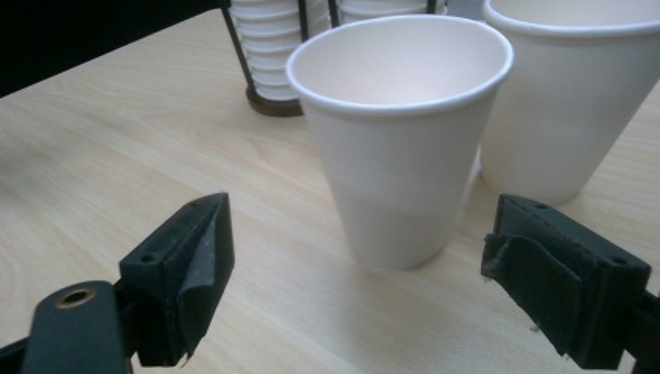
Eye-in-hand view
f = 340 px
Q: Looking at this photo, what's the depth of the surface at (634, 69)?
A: 137 millimeters
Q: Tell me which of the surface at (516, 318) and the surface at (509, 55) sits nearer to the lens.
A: The surface at (509, 55)
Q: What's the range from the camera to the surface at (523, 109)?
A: 167 millimeters
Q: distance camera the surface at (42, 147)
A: 358 millimeters
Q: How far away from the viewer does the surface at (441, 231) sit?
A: 171 millimeters
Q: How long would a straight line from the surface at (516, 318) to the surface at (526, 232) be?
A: 99 millimeters
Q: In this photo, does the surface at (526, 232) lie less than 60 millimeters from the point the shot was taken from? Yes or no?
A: No
